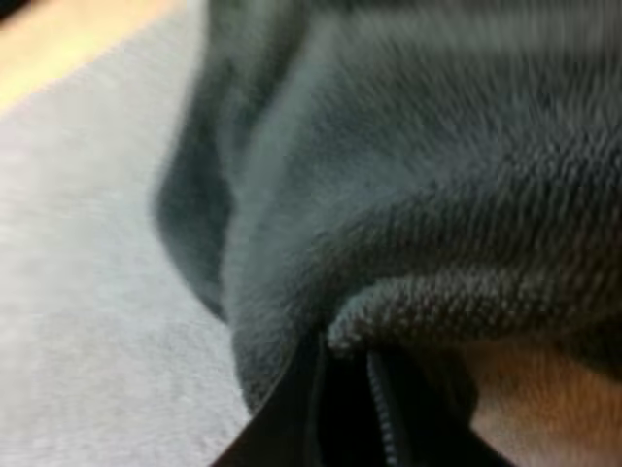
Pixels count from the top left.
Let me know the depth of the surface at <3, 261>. Approx. 29.2 cm
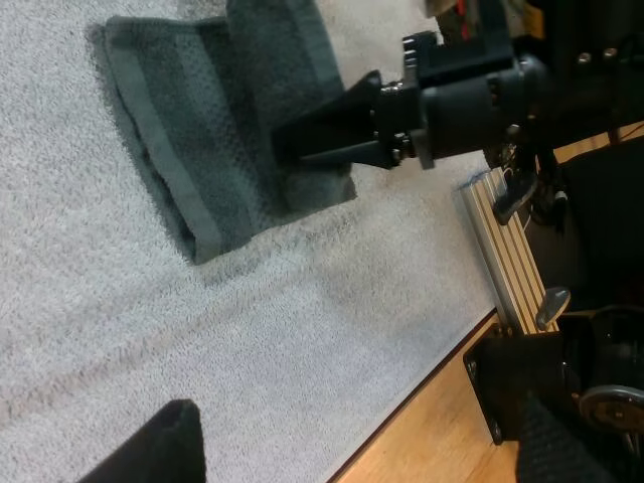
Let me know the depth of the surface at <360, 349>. Approx. 46.1 cm
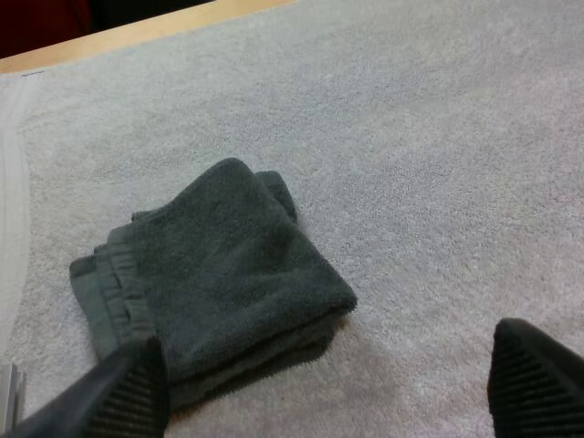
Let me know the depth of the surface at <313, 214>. Approx. 43.2 cm
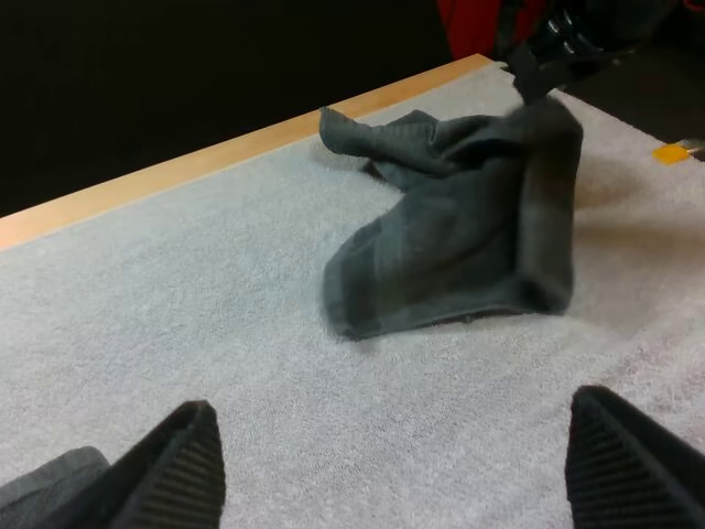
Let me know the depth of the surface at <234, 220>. Approx. 68.1 cm
